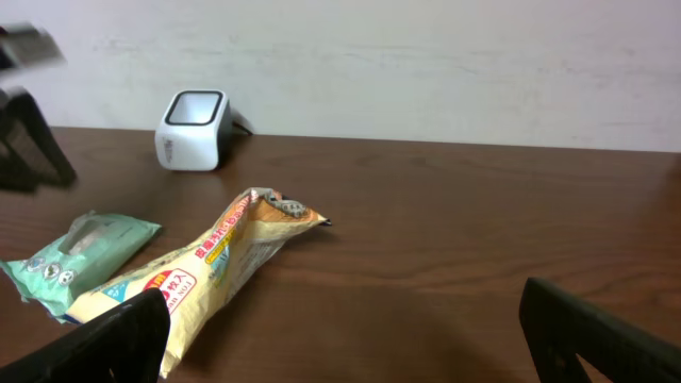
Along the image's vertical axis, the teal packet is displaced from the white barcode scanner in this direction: down.
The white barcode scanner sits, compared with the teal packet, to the right in the photo.
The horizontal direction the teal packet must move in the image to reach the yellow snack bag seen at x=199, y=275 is right.
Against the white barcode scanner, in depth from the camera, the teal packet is closer.
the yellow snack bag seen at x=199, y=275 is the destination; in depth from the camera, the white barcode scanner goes closer
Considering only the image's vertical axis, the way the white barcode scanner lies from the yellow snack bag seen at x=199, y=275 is up.
